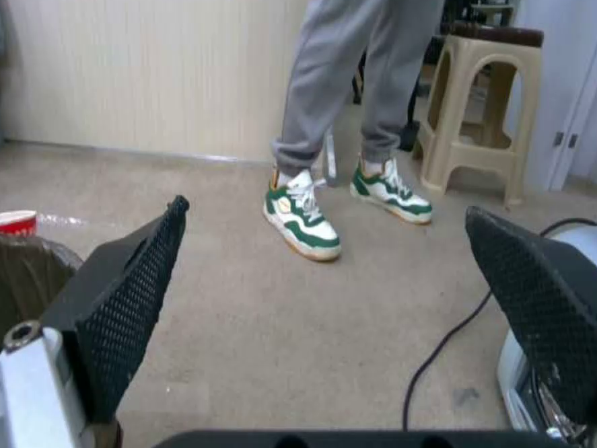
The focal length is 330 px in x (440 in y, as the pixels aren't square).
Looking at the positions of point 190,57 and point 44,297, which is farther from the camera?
point 190,57

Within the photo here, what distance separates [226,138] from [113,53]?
0.43m

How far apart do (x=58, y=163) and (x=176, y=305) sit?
770 mm

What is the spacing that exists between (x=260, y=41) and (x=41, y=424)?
1187 mm

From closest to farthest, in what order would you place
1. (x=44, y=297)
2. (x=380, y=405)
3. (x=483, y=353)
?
1. (x=44, y=297)
2. (x=380, y=405)
3. (x=483, y=353)

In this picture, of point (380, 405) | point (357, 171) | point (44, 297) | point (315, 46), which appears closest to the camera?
point (44, 297)

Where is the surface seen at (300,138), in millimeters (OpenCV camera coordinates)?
(6, -167, 856)

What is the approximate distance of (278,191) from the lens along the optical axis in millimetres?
918

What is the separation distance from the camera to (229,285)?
74.6cm

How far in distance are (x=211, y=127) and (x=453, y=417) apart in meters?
1.03

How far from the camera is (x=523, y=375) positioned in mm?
493

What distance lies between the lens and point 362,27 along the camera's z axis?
29.75 inches

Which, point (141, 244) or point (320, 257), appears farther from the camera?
point (320, 257)

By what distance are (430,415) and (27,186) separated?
117.0 centimetres

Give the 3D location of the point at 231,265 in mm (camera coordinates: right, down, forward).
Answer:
(-161, 75, 798)

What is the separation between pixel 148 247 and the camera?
94 mm

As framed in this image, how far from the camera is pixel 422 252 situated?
92.0cm

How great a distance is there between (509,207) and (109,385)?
139.3 centimetres

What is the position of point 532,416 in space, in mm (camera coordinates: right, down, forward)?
(336, 208, 465)

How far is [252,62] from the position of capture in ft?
3.78

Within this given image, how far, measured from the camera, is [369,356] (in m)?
0.63

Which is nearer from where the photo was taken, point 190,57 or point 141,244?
point 141,244

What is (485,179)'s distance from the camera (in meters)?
1.38
